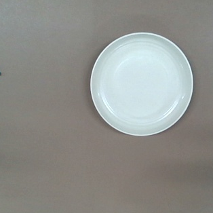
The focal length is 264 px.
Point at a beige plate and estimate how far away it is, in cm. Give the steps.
Pixel: (142, 83)
Opposite edges: (90, 84), (193, 84)
Size in pixels = 193 − 90 = 103 px
Real size ≈ 19.8 cm
Distance from the camera = focal length × real size ÷ size in pixels = 264 × 19.8 ÷ 103 = 50.7 cm
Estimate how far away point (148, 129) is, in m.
0.537
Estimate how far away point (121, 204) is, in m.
0.599
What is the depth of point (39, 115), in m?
0.550
